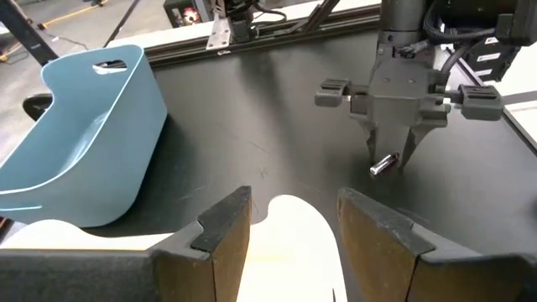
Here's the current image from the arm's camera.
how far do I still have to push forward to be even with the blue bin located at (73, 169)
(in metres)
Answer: 0.157 m
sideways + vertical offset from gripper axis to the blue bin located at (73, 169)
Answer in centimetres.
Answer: left: 21.3 cm, down: 5.3 cm
